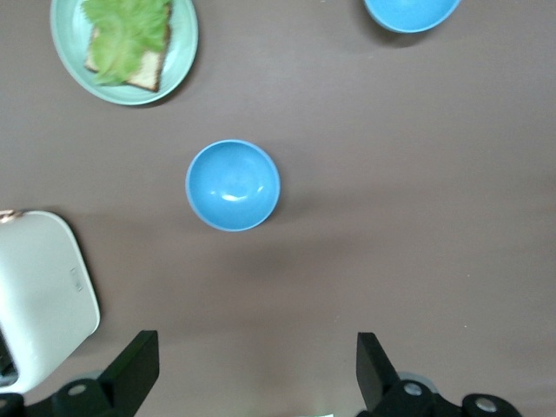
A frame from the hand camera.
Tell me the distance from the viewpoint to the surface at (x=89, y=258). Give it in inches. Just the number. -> 22.5
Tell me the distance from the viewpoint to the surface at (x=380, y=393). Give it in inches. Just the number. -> 4.5
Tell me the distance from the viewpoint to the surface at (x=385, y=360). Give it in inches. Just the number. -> 4.9
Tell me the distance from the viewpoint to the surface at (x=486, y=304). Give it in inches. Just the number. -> 23.1
